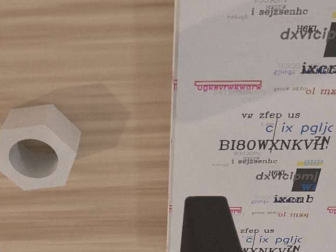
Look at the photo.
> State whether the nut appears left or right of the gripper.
Easy: left.
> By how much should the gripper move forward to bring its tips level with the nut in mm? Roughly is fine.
43 millimeters along the approach axis.
